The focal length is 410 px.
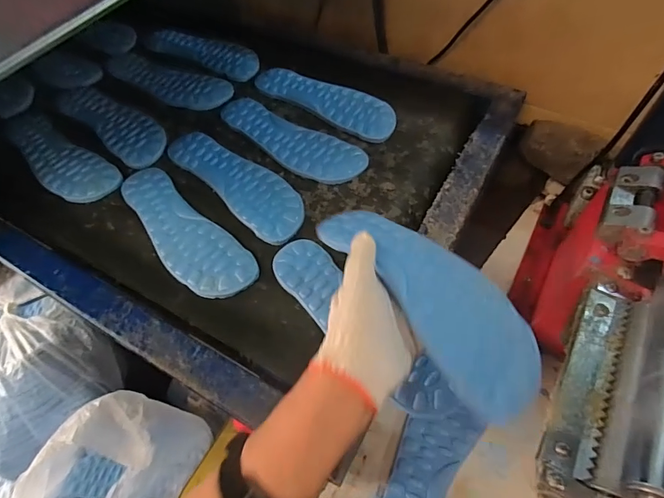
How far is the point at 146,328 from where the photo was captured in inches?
17.74

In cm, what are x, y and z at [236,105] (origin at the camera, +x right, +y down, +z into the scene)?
(-15.3, -22.9, 65.3)

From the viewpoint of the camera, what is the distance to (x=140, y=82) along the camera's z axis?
69.8 centimetres

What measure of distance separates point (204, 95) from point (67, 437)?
598 mm

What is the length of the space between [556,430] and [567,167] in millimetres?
449

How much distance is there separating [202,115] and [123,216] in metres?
0.209

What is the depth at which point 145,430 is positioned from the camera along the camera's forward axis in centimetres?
71.3

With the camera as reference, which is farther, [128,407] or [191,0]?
[191,0]

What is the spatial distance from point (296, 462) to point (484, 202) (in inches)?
18.82

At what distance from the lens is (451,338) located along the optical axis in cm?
32.4

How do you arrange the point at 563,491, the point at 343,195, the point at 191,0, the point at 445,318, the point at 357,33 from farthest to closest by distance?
the point at 191,0, the point at 357,33, the point at 343,195, the point at 445,318, the point at 563,491

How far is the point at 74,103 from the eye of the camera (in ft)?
2.252

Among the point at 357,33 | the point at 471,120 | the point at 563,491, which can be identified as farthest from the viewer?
the point at 357,33

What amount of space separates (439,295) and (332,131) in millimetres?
351

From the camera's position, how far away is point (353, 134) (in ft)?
1.962

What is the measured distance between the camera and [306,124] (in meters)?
0.617

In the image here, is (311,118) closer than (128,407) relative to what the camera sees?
Yes

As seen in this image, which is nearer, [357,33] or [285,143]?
[285,143]

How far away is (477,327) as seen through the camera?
1.063ft

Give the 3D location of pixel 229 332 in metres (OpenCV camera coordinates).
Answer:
(-0.113, 0.091, 0.448)

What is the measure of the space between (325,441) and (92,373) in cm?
68.4

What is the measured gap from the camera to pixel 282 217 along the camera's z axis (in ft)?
1.694

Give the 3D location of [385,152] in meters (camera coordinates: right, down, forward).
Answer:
(0.075, -0.136, 0.580)
